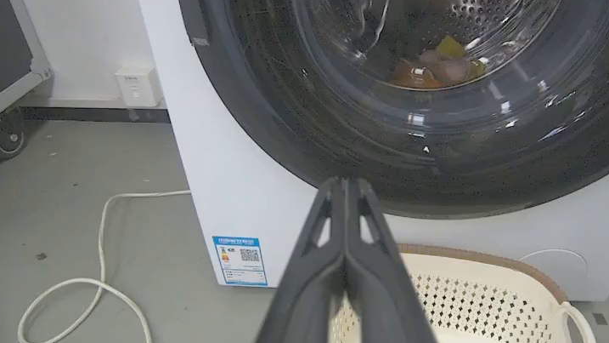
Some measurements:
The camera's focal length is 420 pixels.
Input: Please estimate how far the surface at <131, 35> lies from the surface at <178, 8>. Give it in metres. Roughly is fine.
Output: 0.74 metres.
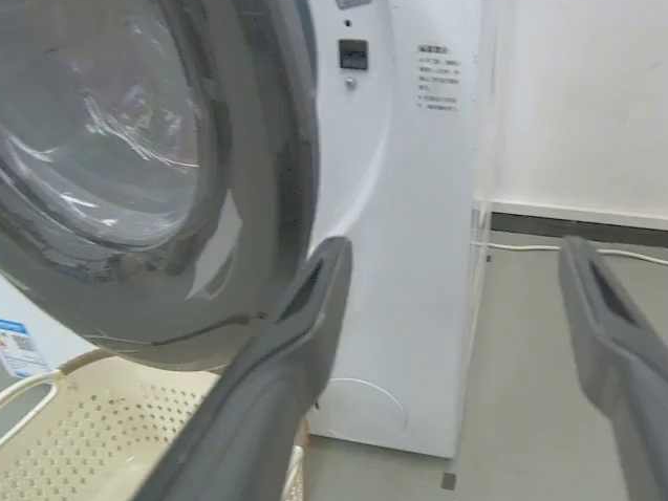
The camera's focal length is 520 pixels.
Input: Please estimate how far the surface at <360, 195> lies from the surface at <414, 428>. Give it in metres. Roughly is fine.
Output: 0.29 metres.
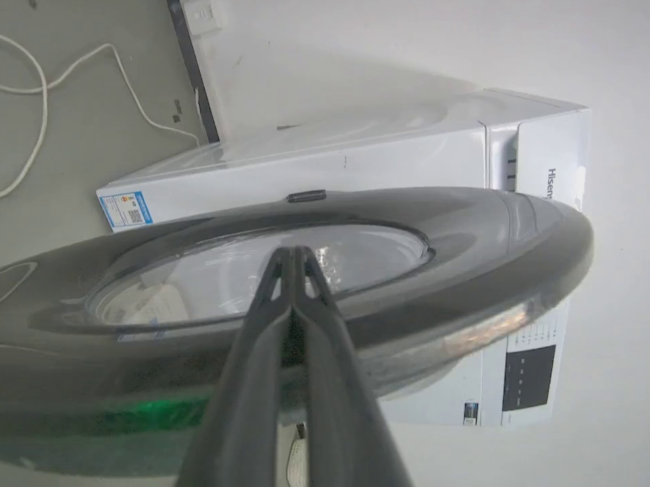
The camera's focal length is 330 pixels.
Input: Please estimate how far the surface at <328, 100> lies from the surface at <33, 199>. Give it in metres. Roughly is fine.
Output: 0.80 metres.
